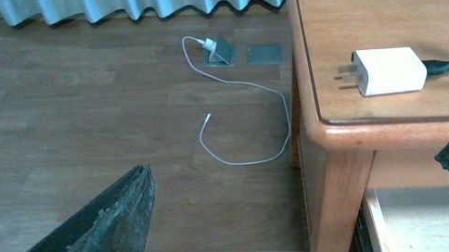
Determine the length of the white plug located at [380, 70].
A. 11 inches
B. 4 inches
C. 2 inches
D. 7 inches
C
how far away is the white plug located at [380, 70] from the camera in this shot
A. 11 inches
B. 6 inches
A
